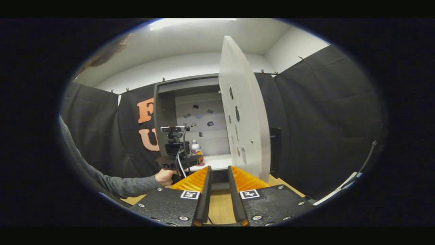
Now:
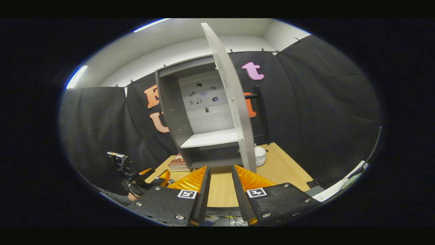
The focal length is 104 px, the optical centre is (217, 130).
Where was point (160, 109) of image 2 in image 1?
[152, 126]
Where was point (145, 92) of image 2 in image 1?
[138, 104]
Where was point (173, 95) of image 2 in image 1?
[167, 114]
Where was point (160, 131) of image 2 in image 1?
[147, 148]
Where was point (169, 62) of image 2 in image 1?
[168, 77]
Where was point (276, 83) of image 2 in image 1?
[271, 108]
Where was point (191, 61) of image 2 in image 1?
[193, 79]
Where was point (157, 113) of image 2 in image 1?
[147, 130]
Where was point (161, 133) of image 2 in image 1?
[149, 150]
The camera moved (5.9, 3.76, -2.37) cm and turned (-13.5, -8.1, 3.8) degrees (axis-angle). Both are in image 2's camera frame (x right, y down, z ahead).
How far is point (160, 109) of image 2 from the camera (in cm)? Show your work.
Match in image 1: (152, 126)
Lens distortion: too large to triangulate
Depth ~ 103.5 cm
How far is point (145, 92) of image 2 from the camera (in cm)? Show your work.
Match in image 1: (138, 104)
Lens distortion: too large to triangulate
Depth ~ 90.7 cm
